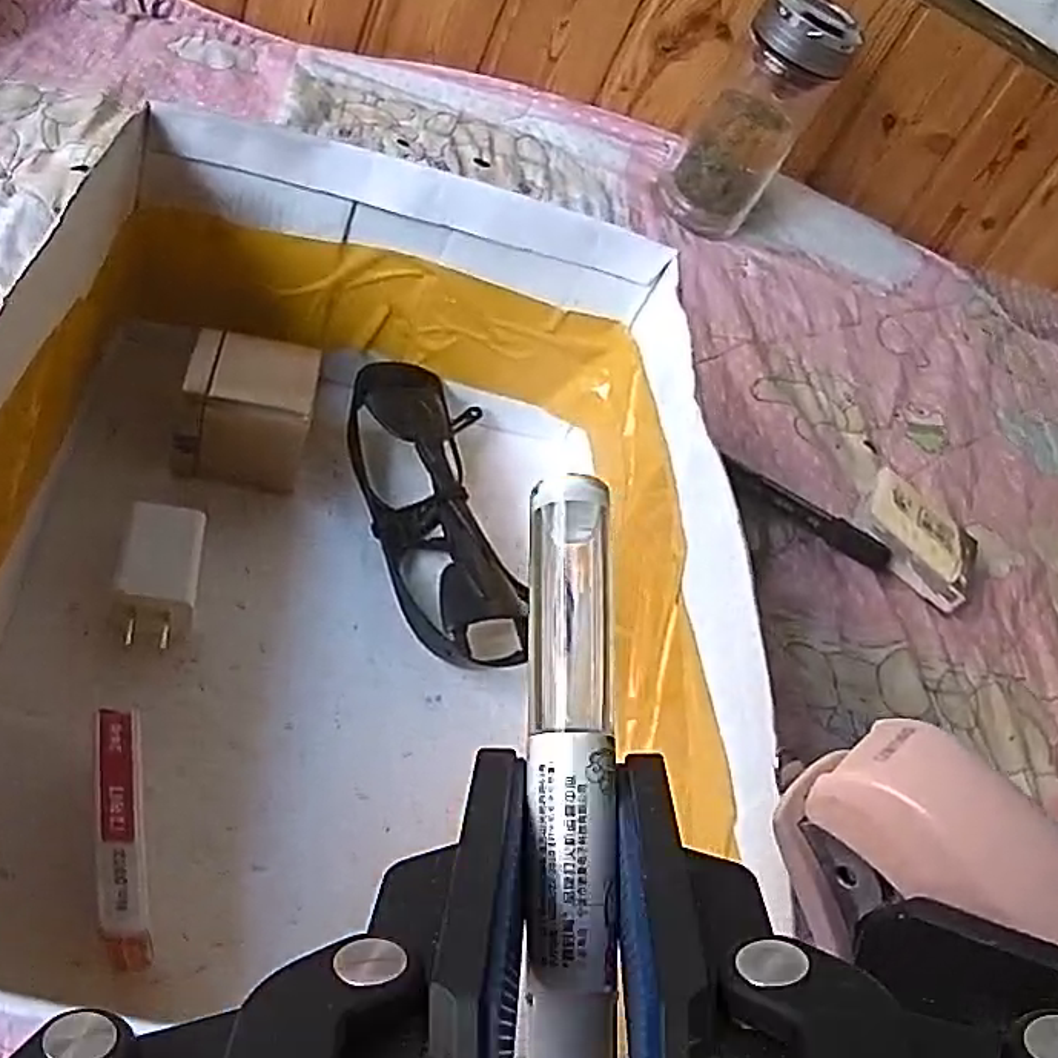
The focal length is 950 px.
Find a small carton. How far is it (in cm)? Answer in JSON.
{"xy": [246, 409], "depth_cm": 33.7}
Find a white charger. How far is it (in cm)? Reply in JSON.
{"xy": [154, 570], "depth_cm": 30.9}
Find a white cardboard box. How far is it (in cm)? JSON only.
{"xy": [400, 209], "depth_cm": 34.9}
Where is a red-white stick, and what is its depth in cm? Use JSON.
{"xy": [119, 831], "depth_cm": 23.6}
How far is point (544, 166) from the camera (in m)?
0.620
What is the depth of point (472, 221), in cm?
35.6
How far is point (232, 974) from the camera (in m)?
0.257
